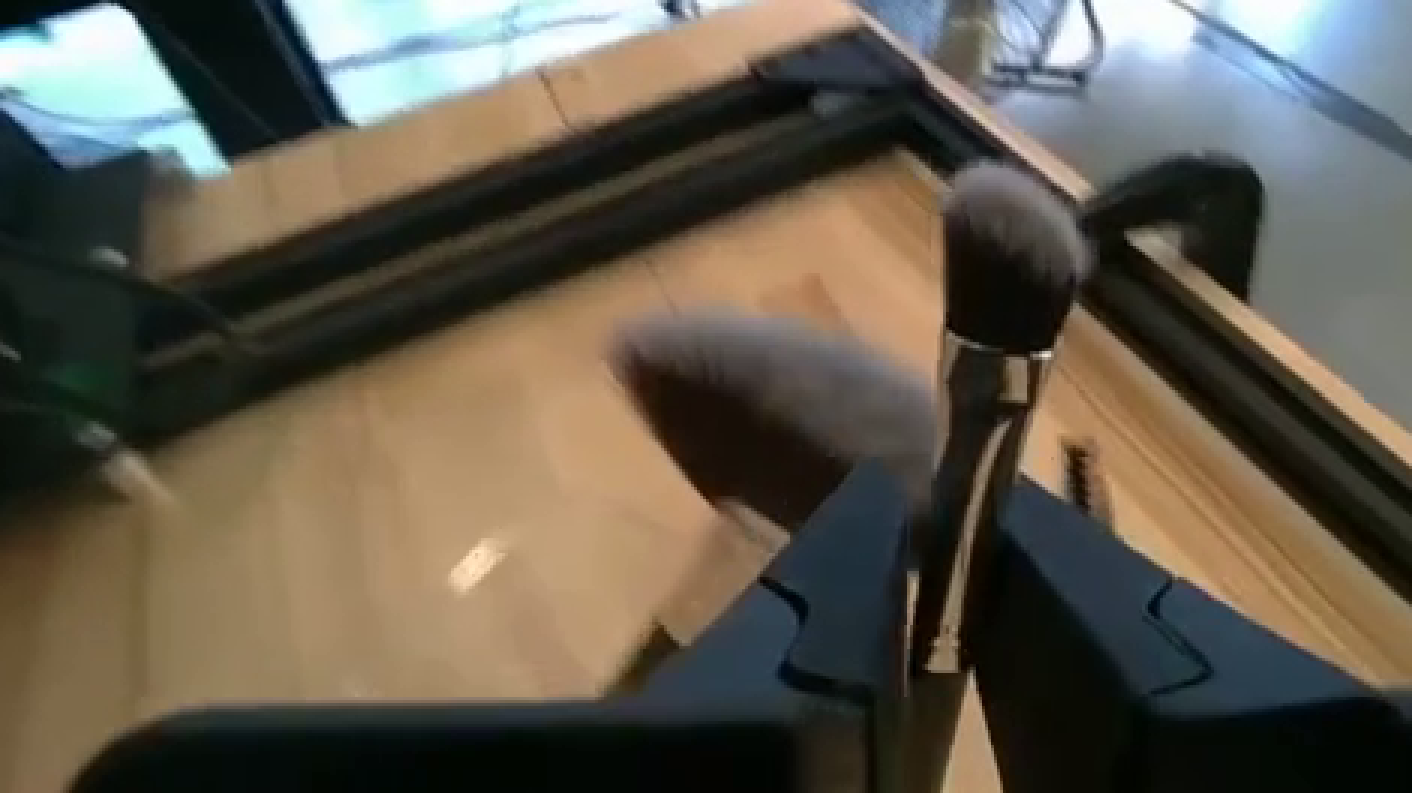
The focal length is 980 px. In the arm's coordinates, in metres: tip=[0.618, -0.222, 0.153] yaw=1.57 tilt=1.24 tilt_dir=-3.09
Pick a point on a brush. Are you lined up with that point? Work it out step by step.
Brush: at (983, 398)
Where the gripper would land if lowered straight down: below the picture
Offset right in the picture ≈ 0.005 m
Offset up in the picture ≈ -0.012 m (measured parallel to the ground, though from here the point appears above the landing spot)
Picture right, in the arm's axes = (cos(yaw), sin(yaw)) = (cos(1.57), sin(1.57)) = (0.001, 1.000)
Picture up, in the arm's axes = (-sin(yaw), cos(yaw)) = (-1.000, 0.001)
Move = offset right · picture right + offset up · picture up = 0.005 · (0.001, 1.000) + (-0.012) · (-1.000, 0.001) = (0.012, 0.005) m
Goal = tip + move = (0.618, -0.222) + (0.012, 0.005) = (0.630, -0.217) m
Length of the move = √(0.012² + 0.005²) = 0.013 m
Lined up (within 0.02 m)? 0.013 < 0.02, so yes
